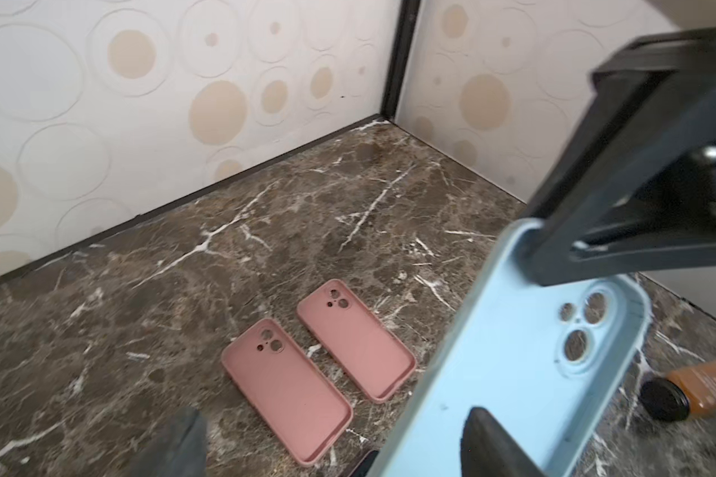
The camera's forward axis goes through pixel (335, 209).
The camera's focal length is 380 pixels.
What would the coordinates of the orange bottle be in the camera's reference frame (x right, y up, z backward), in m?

[0.393, -0.183, -0.412]

